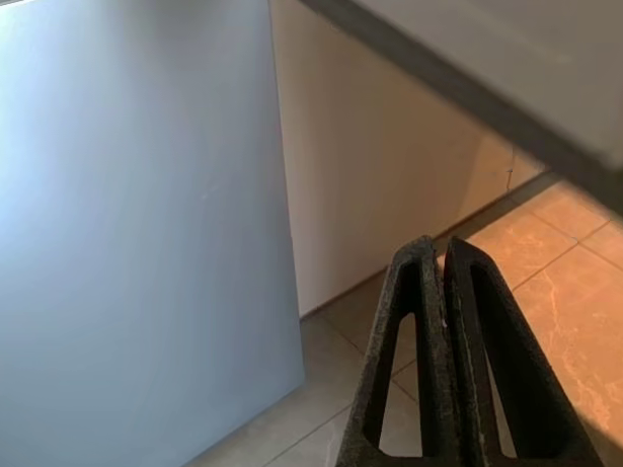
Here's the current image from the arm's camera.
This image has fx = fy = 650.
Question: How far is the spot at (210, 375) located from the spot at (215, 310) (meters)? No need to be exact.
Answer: Best guess: 0.13 meters.

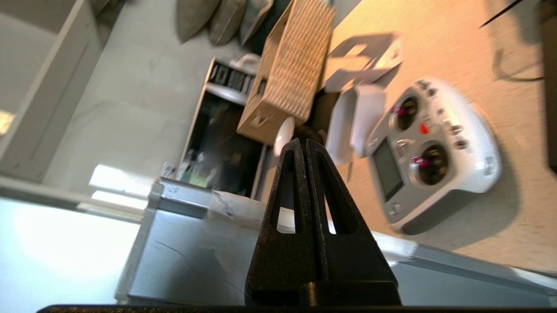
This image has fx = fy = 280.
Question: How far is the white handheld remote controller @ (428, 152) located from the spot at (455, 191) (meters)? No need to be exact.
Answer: Best guess: 0.05 meters.

